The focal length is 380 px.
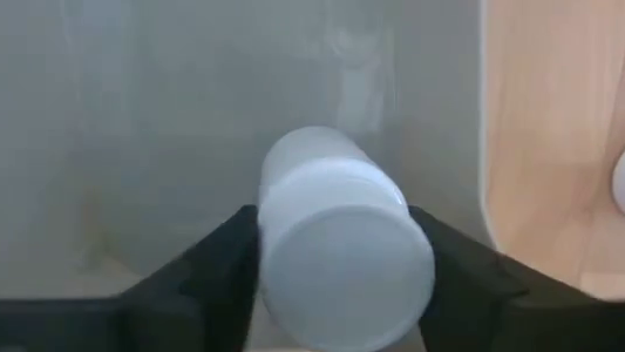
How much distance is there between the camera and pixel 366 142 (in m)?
0.149

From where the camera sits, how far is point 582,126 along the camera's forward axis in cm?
15.8

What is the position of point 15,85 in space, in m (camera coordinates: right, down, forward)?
(-0.109, -0.034, 0.132)

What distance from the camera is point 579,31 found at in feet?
0.492

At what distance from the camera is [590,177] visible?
0.163m

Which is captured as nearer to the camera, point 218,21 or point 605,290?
point 218,21

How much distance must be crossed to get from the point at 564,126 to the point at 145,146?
0.165m

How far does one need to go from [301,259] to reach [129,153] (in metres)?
0.095

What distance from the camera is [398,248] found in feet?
0.257

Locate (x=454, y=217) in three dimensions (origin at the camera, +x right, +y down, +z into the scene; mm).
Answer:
(59, 17, 162)

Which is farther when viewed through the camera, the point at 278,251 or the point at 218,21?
the point at 218,21

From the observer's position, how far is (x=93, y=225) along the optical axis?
0.463 feet

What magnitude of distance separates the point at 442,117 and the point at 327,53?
5.2cm

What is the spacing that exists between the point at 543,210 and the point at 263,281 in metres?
0.137

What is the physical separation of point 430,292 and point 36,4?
0.157 metres

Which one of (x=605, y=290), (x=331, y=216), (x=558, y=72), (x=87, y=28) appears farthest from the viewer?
(x=605, y=290)

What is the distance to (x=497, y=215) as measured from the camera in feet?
0.533

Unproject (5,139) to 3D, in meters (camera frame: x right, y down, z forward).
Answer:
(-0.116, -0.014, 0.135)

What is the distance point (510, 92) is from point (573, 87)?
2.6 cm

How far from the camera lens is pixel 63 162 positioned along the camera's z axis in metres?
0.138

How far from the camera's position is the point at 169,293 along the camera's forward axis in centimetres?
6.2

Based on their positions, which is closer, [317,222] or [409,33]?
[317,222]

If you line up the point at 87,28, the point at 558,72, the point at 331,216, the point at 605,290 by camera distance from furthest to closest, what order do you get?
the point at 605,290 → the point at 558,72 → the point at 87,28 → the point at 331,216
